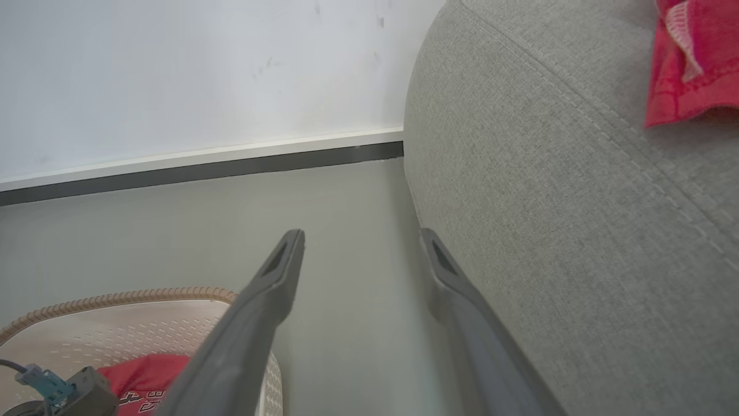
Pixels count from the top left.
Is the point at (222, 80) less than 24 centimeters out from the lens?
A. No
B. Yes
A
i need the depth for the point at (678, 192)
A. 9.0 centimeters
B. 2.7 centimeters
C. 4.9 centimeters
A
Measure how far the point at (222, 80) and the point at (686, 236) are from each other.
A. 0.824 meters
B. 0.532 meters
B
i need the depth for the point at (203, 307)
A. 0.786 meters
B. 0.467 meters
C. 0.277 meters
C
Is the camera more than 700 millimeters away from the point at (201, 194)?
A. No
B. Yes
A
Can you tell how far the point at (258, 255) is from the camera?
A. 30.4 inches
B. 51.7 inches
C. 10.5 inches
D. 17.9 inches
D
